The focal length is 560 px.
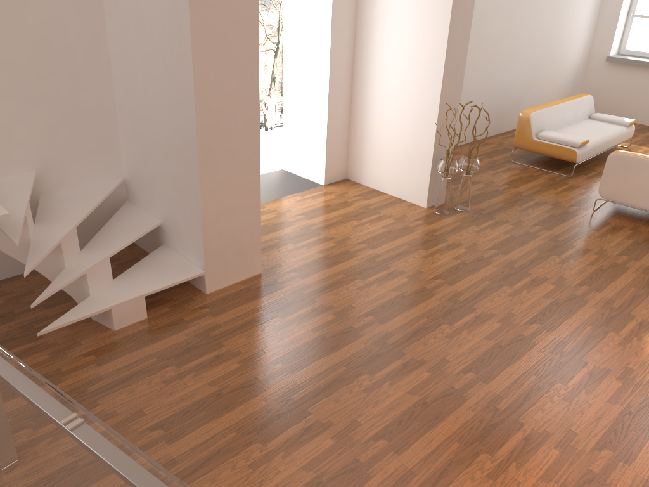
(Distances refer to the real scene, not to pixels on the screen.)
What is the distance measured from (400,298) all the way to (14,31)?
314cm

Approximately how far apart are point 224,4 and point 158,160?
1.21m

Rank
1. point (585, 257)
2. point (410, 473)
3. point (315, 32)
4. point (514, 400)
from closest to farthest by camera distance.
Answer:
1. point (410, 473)
2. point (514, 400)
3. point (585, 257)
4. point (315, 32)

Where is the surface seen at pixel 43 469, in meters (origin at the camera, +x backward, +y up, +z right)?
(-1.69, -0.68, -0.84)

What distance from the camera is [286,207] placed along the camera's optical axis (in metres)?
5.55

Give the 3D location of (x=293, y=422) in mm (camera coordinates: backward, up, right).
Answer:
(-2935, -932, -161)

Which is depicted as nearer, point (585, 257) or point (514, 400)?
point (514, 400)

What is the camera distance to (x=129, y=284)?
148 inches

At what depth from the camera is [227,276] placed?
4120 millimetres

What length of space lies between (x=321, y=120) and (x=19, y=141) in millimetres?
2978

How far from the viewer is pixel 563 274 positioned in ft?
14.9

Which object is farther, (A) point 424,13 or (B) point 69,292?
(A) point 424,13

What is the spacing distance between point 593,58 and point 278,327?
8638 mm

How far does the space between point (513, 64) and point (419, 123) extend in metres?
3.51

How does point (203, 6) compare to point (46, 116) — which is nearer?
point (203, 6)

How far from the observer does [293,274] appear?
4.35 metres

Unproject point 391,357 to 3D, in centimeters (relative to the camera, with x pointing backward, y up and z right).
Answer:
(-346, -70, 41)

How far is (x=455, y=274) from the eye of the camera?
4.44 m

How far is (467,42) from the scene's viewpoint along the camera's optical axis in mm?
5201

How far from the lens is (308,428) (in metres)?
2.90

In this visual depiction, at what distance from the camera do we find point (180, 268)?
3.99m

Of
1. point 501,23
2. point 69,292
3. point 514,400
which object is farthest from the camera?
point 501,23

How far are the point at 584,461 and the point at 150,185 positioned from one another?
331 cm
